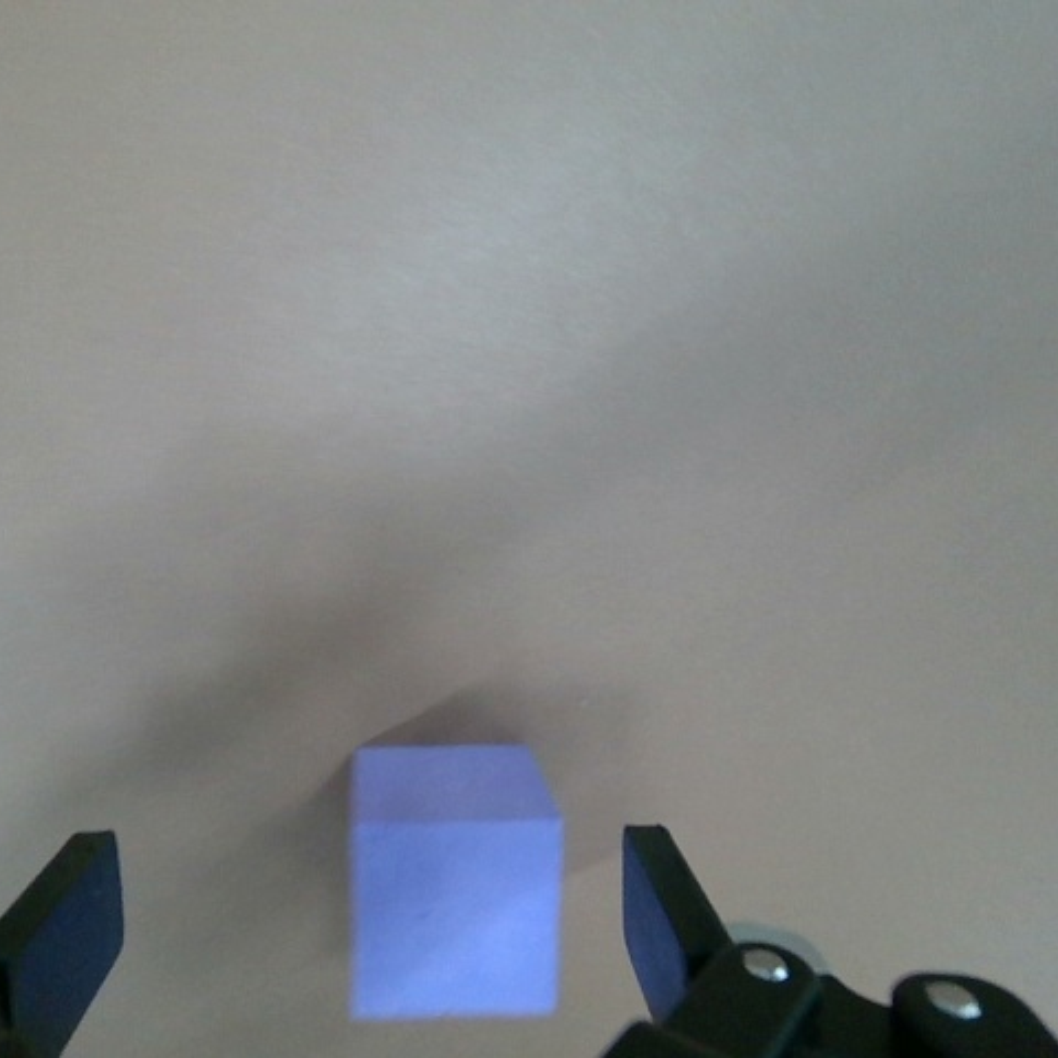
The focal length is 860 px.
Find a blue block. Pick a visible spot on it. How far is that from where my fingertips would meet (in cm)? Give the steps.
Where the fingertips would meet: pixel (372, 843), depth ≈ 16.4 cm
Blue block: pixel (455, 825), depth ≈ 24.6 cm
Ahead = object depth - fingertip depth = 24.6 - 16.4 = 8.2 cm
Right of the fingertips ≈ 1.8 cm
Down from the fingertips ≈ 2.5 cm
Total distance = √(ahead² + right² + down²) = √(8.2² + 1.8² + 2.5²) = 8.8 cm
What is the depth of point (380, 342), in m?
0.278
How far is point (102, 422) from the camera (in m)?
0.276
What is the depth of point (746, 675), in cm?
30.3
